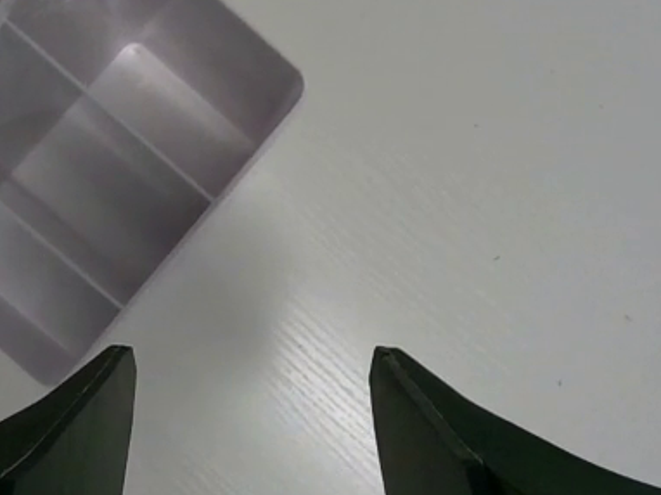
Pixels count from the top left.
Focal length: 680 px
(1) Which way should I jog the tool to line it up with the white six-compartment plastic container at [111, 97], left or right?
Solution: left
(2) Forward distance along the gripper's axis, fingertips to the white six-compartment plastic container? I need it in cm. Leave out the unit.
Solution: 20.1
